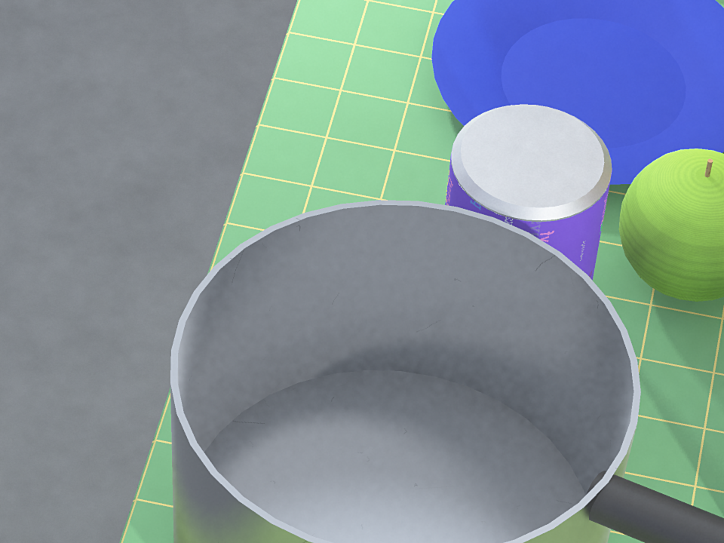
estimated depth of the surface at [690, 219]: 4.5 feet.
the surface at [556, 178] depth from viewpoint: 4.4 feet.
lens-to-surface at [524, 47] distance: 5.1 feet.
farthest of the plate seen at [593, 69] and the surface at [161, 393]: The surface at [161, 393].
the surface at [708, 69] z distance from camera: 5.0 feet.
depth to the surface at [145, 453]: 8.2 feet.
the surface at [592, 321] z distance from camera: 4.2 feet.
distance the surface at [161, 393] to the plate seen at [593, 69]: 3.5 feet.
